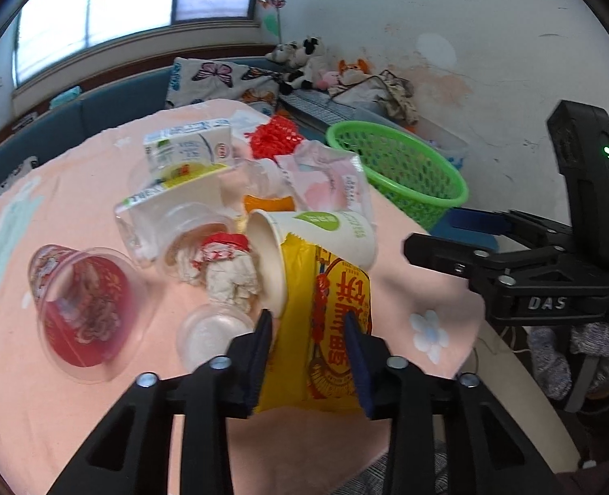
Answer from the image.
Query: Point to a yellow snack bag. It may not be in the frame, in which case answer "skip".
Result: [326, 323]
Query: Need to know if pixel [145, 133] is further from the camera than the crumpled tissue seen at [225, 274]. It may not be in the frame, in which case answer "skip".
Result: Yes.
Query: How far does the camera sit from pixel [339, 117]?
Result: 101.1 cm.
